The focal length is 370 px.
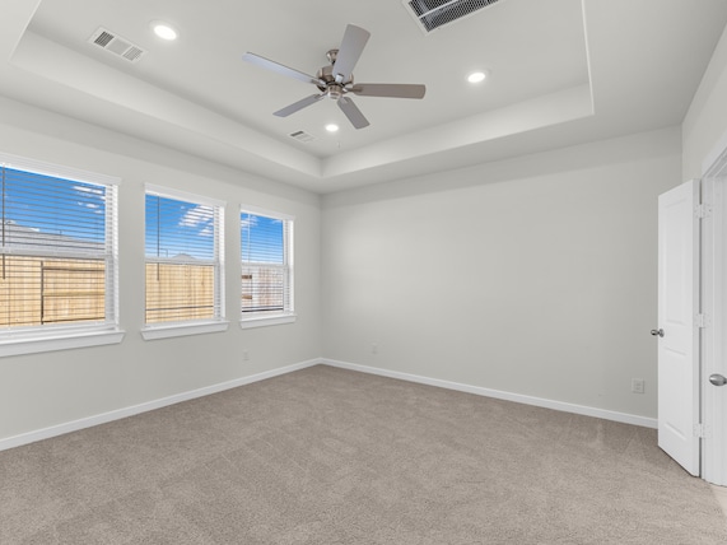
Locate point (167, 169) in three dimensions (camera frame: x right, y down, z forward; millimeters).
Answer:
(-2107, -1099, 3952)

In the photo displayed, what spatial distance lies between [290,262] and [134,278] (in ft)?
7.25

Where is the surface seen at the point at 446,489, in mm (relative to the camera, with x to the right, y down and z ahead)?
(528, 1394, 2416)

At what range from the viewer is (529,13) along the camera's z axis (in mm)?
2380

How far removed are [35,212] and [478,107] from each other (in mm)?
4061

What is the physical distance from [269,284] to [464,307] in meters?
2.65

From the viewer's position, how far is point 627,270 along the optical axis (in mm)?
3647

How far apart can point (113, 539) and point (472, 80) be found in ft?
12.9

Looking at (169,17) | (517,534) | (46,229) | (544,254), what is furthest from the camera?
(544,254)

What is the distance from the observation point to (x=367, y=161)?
465 cm

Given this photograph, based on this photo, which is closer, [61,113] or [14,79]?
[14,79]

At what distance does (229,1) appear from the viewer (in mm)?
2270

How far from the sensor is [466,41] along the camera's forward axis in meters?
2.64

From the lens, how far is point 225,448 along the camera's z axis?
294cm

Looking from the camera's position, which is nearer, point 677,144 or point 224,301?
point 677,144

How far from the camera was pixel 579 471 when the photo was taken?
8.78 ft

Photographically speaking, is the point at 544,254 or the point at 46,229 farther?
the point at 544,254

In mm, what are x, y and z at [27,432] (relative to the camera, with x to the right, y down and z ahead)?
(-2731, 1297, 2961)

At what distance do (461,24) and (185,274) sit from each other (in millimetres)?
3594

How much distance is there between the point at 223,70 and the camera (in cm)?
299

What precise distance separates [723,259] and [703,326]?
0.46m

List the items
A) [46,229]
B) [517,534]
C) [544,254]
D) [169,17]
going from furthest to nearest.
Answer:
[544,254], [46,229], [169,17], [517,534]

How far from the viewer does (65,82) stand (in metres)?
2.68
